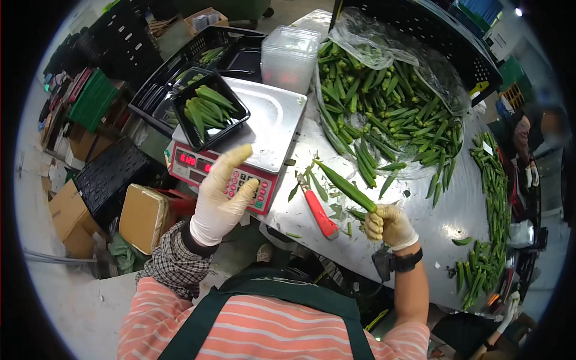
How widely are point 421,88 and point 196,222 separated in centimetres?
75.0

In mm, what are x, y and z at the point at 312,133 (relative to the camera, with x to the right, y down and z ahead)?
(52, -140, 525)

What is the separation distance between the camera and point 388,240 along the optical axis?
0.30 m

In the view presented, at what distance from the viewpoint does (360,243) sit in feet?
1.51

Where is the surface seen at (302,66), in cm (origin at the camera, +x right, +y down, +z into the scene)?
(2.0, -31.3, 43.3)

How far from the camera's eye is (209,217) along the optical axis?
0.674 feet

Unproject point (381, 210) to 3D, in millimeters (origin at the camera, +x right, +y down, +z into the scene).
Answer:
(152, 51, 295)

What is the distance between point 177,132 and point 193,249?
0.30 meters

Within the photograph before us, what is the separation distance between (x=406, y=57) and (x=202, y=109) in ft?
2.04

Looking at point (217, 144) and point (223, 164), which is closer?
point (223, 164)

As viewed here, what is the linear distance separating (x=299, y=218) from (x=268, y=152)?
18.6cm

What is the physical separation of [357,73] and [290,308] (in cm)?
58.7

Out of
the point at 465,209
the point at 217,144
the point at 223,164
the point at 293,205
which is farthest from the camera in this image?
the point at 465,209

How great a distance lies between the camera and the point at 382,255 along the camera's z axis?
0.31 meters

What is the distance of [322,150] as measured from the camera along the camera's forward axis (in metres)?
0.51

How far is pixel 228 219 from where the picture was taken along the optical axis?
0.21m

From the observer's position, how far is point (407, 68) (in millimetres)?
445

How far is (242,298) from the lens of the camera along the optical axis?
7.85 inches

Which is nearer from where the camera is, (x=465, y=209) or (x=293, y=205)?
(x=293, y=205)

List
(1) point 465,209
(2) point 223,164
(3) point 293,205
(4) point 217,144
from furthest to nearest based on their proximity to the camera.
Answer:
(1) point 465,209 → (3) point 293,205 → (4) point 217,144 → (2) point 223,164

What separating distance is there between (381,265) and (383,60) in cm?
51.8

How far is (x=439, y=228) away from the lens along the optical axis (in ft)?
1.57

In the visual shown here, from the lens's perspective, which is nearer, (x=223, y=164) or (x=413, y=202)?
(x=223, y=164)
